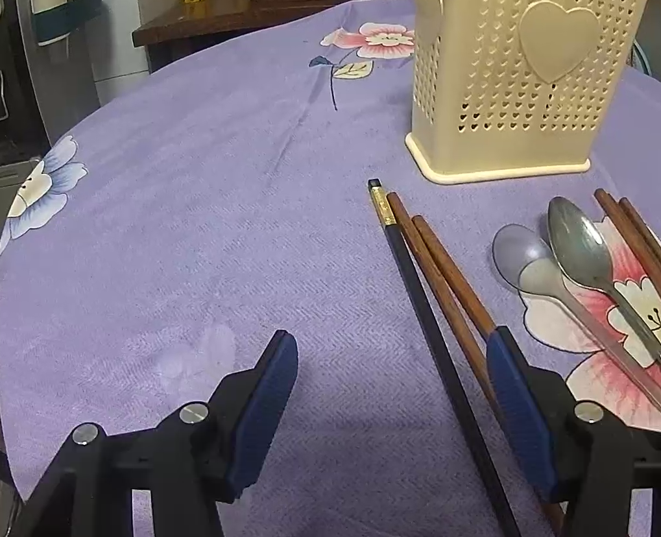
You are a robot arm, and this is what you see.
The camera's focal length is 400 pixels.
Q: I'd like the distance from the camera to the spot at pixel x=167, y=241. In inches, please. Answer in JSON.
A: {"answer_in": 8.3}
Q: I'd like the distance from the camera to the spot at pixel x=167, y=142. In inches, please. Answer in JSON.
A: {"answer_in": 11.3}
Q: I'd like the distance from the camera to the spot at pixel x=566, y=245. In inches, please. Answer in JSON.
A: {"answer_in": 7.0}
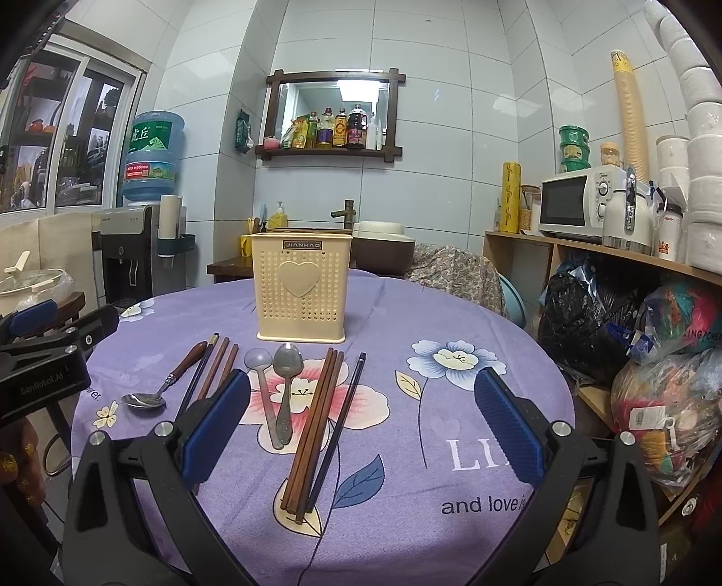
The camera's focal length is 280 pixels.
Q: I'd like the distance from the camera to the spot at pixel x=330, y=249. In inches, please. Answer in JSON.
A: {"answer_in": 14.5}
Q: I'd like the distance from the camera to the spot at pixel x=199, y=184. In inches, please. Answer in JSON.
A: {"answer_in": 39.5}
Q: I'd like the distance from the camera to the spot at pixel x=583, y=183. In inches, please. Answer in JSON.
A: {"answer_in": 27.1}
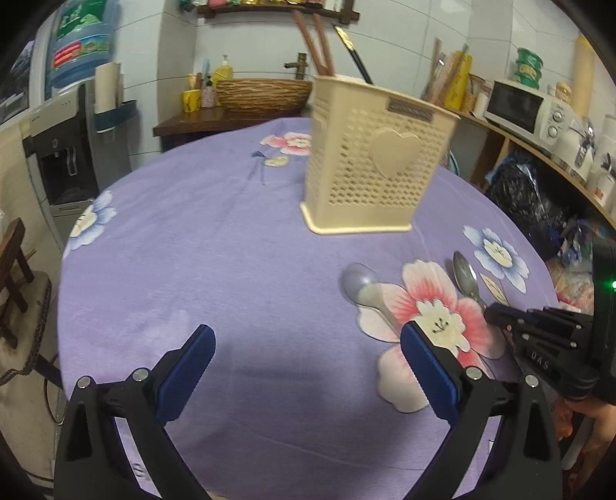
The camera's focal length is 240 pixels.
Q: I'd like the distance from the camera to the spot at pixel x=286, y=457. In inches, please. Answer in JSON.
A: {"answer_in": 3.9}
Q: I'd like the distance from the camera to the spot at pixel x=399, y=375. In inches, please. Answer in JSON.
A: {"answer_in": 5.7}
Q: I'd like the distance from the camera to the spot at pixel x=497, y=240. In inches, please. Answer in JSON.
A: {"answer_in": 12.1}
